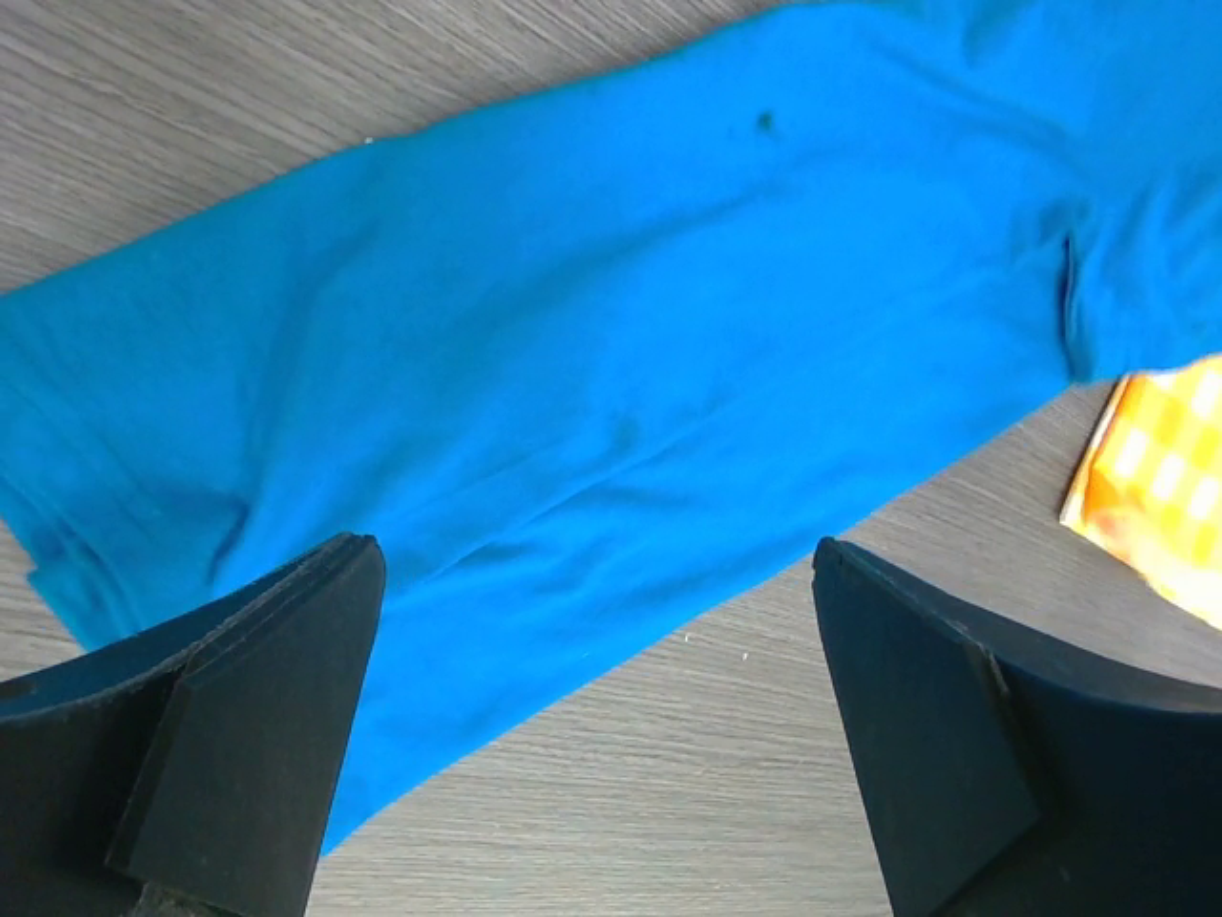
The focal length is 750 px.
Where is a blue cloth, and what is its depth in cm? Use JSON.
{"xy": [600, 342], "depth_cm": 24.7}
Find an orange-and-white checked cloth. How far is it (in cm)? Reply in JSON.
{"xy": [1142, 497], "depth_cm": 42.0}
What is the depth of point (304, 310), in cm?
20.5
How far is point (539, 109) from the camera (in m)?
0.218
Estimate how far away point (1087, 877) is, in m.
0.069
